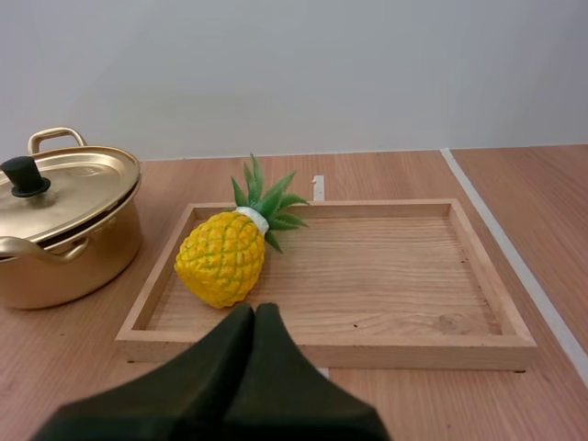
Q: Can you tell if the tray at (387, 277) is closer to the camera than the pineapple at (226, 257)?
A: No
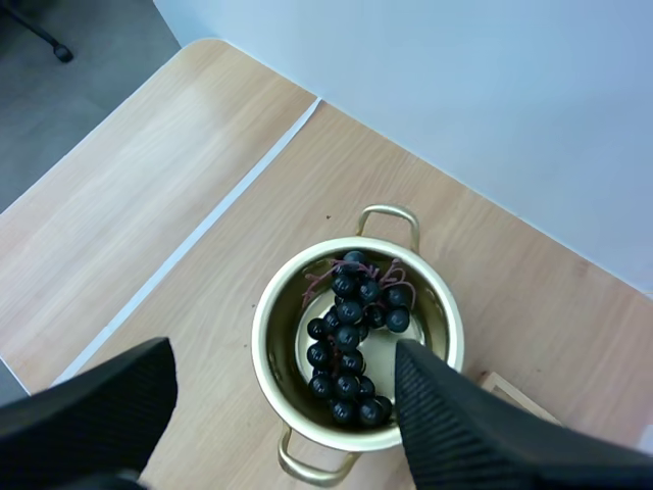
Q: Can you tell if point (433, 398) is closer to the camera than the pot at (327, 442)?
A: Yes
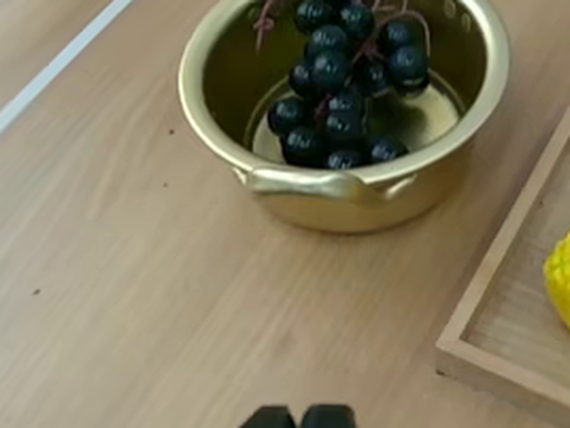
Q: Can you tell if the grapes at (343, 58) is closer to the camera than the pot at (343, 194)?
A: No
